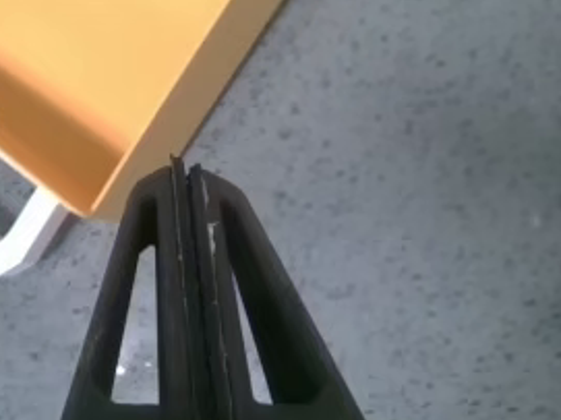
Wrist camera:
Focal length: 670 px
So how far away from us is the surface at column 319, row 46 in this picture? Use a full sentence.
The surface at column 319, row 46 sits 13.3 inches from the camera.
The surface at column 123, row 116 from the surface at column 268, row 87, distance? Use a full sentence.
The straight-line distance between the surface at column 123, row 116 and the surface at column 268, row 87 is 3.0 inches.
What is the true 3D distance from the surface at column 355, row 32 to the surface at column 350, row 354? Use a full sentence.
The real-world distance between the surface at column 355, row 32 and the surface at column 350, row 354 is approximately 6.0 inches.
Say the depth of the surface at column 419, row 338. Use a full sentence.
The surface at column 419, row 338 sits 12.4 inches from the camera.
